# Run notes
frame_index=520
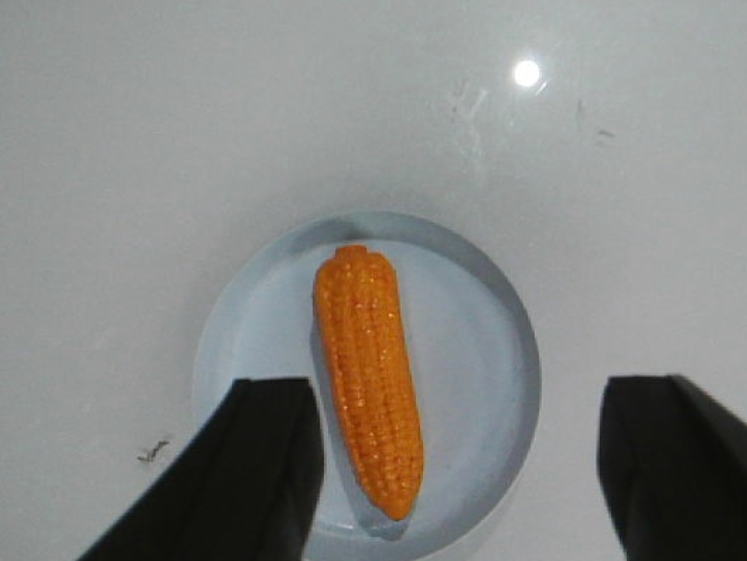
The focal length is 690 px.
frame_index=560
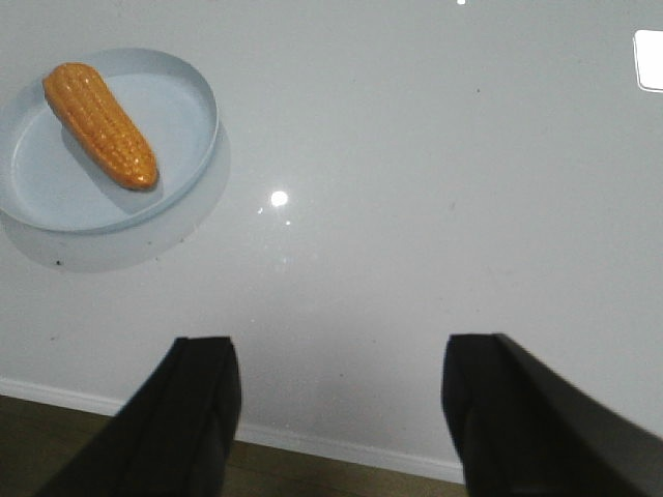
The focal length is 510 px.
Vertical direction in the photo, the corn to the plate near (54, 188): down.
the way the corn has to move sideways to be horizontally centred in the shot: right.
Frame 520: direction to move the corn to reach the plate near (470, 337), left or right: right
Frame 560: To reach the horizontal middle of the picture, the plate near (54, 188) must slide right.
